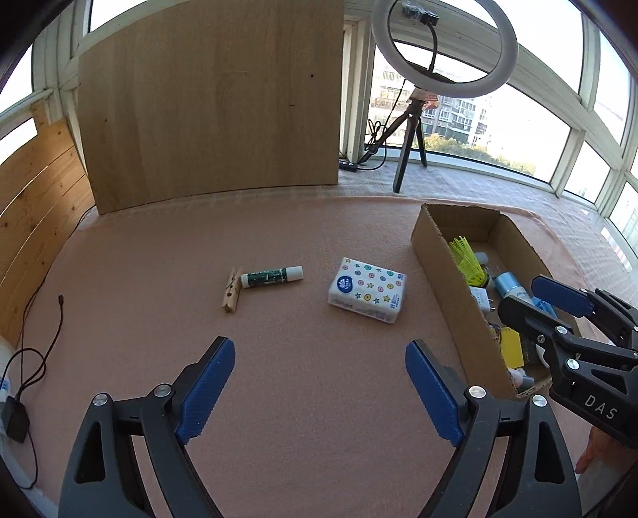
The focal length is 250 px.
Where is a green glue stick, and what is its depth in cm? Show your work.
Pixel: (291, 274)
Edge pixels: (241, 281), (302, 272)
Size in pixels = √((302 - 241)² + (281 - 272)²) = 62 px
Actual size ≈ 7.1 cm
Distance = focal length · actual size / size in pixels = 250 · 7.1 / 62 = 28.6 cm
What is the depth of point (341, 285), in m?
0.25
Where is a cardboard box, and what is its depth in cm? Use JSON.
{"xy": [490, 232], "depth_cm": 33.4}
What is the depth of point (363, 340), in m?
0.24
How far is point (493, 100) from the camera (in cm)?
43.9
